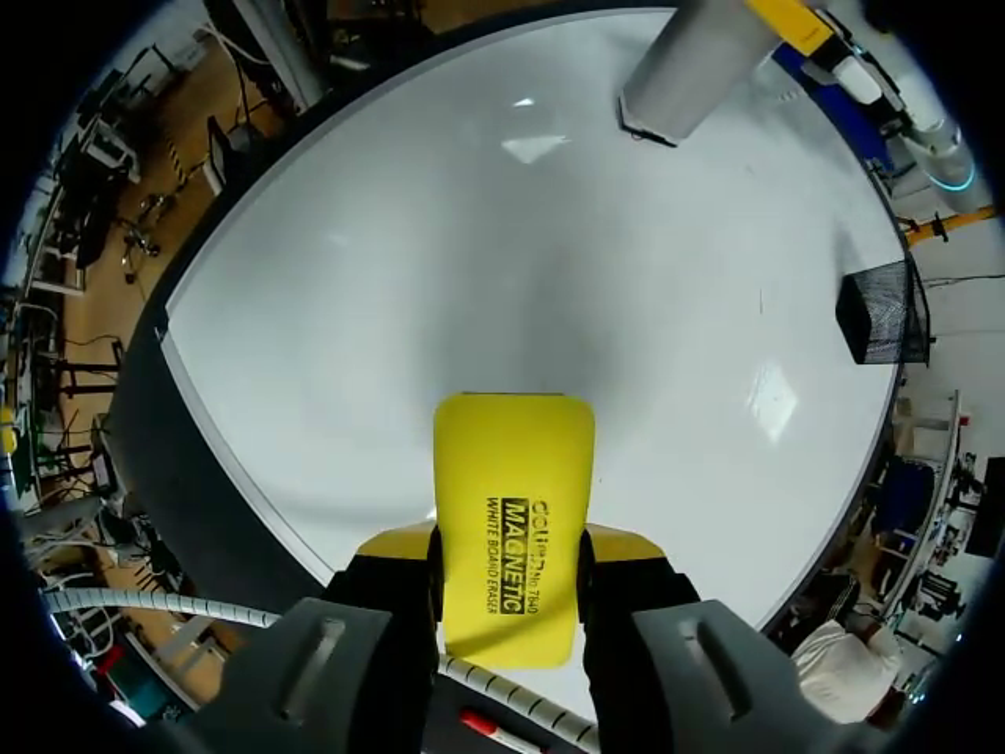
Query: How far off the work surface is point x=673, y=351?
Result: 0.0 cm.
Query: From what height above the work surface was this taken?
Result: 16.9 cm.
